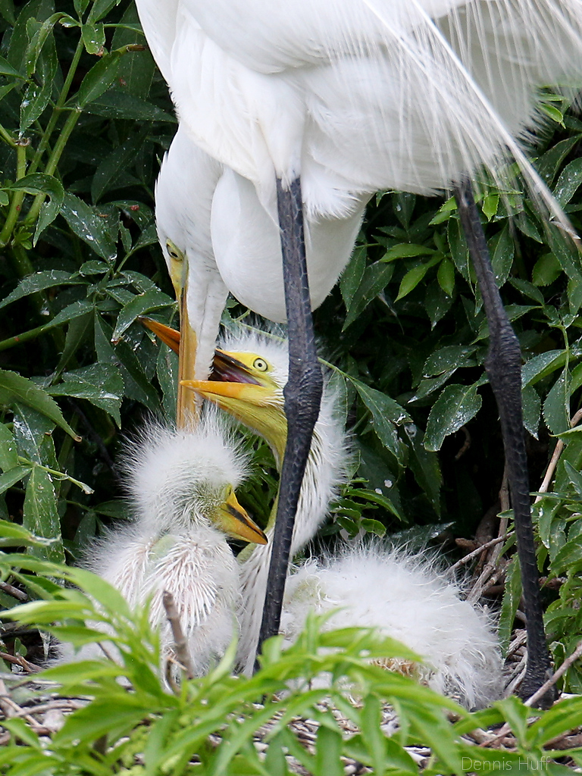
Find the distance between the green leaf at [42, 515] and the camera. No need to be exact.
91 centimeters
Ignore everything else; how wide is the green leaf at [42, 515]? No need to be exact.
2 centimeters
